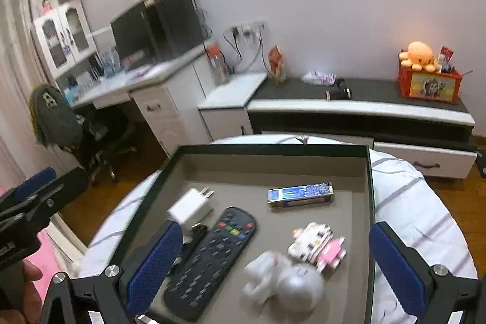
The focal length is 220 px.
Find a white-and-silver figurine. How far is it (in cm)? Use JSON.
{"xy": [286, 282], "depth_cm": 17.1}
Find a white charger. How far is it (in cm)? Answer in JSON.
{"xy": [190, 209], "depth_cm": 27.3}
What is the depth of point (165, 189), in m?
0.301
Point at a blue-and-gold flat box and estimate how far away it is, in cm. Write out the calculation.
Pixel: (300, 194)
Edges: (267, 200), (333, 192)
Apparent size = sqrt((333 - 267)**2 + (200 - 192)**2) = 66 px
Physical size ~ 8.1 cm
Distance from the camera = focal length * physical size / apparent size = 220 * 8.1 / 66 = 27.0 cm
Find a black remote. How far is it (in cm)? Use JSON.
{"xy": [211, 262], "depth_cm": 22.3}
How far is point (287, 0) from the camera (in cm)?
98.7
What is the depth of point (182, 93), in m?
1.080
